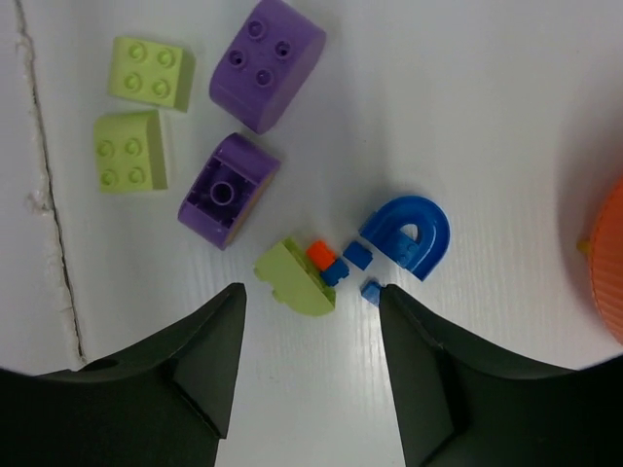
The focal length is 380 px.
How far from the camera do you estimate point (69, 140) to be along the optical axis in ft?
0.761

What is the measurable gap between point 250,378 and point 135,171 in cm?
14.4

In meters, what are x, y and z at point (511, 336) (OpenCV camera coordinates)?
(0.118, 0.060, 0.232)

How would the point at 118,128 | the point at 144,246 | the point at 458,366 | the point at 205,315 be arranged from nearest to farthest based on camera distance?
1. the point at 458,366
2. the point at 205,315
3. the point at 118,128
4. the point at 144,246

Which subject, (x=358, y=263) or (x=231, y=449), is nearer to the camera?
(x=358, y=263)

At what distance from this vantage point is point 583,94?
0.698 ft

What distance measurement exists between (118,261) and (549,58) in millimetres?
281

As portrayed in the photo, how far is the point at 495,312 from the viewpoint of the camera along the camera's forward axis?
23.1cm

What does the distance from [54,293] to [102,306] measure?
30mm

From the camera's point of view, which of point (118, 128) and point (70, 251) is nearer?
point (118, 128)

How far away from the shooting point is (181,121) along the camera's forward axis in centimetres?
22.7

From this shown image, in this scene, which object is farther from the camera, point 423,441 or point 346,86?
point 346,86

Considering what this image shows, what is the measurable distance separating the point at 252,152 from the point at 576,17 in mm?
193

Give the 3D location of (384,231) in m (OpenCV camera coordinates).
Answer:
(0.036, -0.004, 0.213)

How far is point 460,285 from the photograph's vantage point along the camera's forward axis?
0.755ft

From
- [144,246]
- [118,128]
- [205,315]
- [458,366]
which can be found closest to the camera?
[458,366]

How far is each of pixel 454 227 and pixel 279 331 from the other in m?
0.124

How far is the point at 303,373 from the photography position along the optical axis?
0.796ft

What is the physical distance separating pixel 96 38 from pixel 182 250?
0.135 meters

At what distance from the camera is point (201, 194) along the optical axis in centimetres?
21.3

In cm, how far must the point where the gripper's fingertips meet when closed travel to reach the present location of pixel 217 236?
8.8

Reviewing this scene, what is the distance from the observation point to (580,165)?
217mm

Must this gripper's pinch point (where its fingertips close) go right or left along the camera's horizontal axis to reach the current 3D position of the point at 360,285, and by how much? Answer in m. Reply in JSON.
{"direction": "right", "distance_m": 0.028}

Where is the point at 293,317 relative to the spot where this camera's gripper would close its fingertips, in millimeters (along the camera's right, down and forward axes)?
(-13, 28, 90)

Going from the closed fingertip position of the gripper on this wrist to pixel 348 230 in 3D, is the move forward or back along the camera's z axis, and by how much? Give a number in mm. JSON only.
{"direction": "forward", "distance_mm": 81}

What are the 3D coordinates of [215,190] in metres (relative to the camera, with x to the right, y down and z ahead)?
(-0.057, -0.027, 0.213)

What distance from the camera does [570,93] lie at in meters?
0.213
